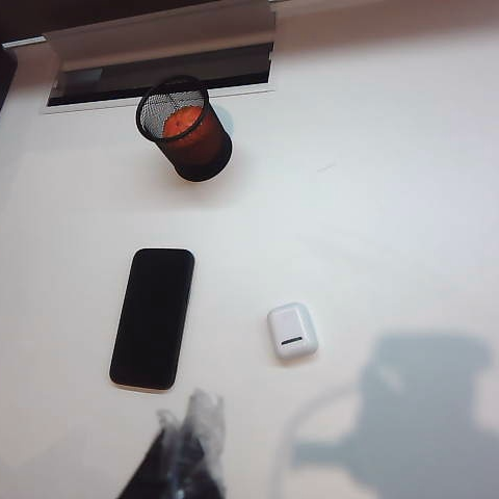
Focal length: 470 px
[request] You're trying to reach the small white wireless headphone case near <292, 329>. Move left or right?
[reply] Pretty sure it's right.
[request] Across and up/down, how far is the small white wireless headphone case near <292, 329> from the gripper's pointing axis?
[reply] It's 73mm right and 238mm down.
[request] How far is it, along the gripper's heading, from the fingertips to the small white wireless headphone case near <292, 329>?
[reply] 304mm from the fingertips.
